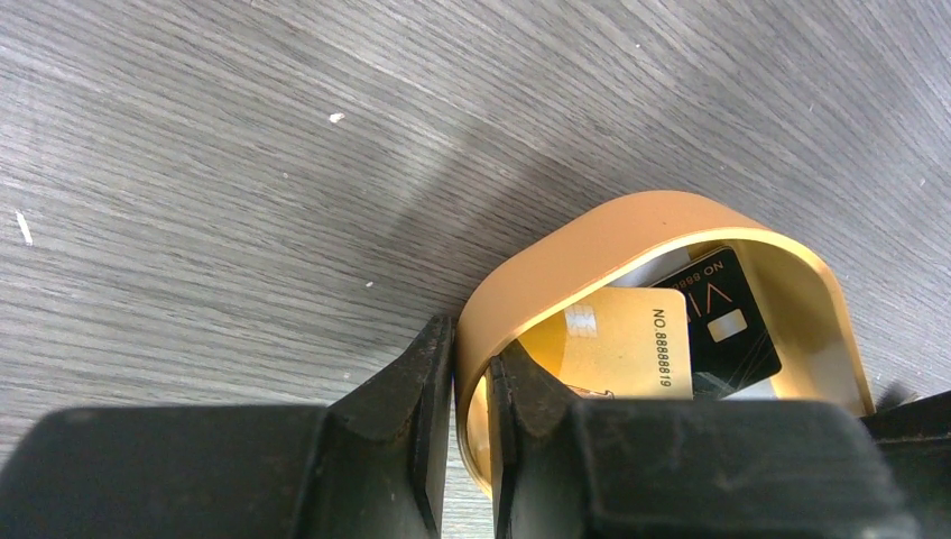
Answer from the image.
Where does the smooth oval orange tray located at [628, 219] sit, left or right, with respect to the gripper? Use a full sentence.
The smooth oval orange tray located at [628, 219] is positioned to the gripper's right.

